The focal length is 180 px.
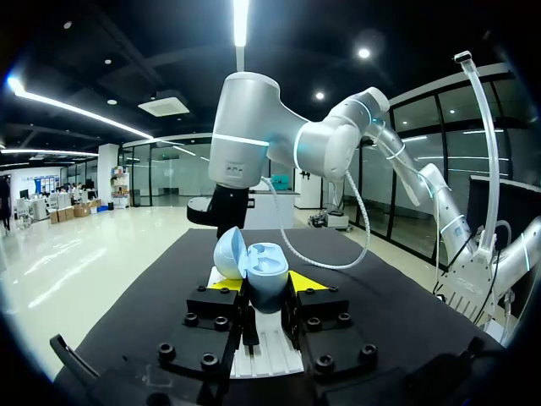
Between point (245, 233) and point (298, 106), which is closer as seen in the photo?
point (245, 233)

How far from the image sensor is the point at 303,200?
4.708 m

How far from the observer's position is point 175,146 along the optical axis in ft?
15.075

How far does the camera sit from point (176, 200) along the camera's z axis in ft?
15.352

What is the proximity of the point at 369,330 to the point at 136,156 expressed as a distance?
6.537m

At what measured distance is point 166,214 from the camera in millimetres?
3689

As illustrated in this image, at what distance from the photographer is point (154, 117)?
336.0 centimetres

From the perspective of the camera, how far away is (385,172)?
2.613m

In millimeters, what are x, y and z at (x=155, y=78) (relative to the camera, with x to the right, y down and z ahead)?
(-1979, -2158, 1924)

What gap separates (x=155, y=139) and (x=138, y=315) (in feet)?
19.385

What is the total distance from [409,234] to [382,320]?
2583 millimetres

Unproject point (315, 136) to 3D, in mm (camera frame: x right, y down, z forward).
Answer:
(69, -111, 266)

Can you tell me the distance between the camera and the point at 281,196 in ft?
8.845

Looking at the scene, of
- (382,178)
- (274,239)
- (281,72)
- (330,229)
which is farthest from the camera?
(382,178)

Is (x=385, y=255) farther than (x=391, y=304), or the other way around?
(x=385, y=255)

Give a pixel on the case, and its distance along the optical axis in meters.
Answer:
[266, 288], 0.100 meters

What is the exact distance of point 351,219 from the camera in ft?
11.543

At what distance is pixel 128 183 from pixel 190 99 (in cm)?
340.5
